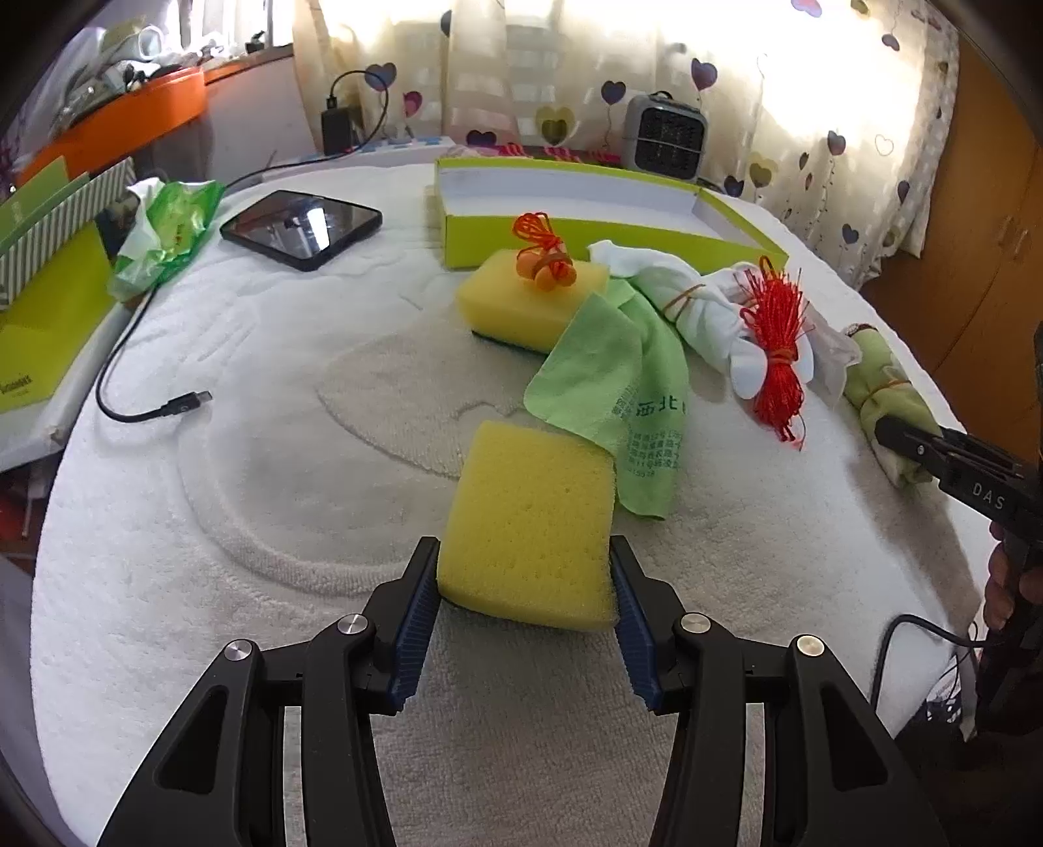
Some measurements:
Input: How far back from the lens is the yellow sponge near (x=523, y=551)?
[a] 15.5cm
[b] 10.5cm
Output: [b]
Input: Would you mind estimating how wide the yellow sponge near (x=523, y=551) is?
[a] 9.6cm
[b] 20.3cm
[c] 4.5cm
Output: [c]
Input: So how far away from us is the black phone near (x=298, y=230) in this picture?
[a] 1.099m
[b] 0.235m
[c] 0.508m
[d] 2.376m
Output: [b]
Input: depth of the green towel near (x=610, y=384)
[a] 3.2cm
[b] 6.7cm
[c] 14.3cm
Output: [c]
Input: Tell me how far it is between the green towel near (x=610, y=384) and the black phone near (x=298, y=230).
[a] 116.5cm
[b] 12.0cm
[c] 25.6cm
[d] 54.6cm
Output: [c]
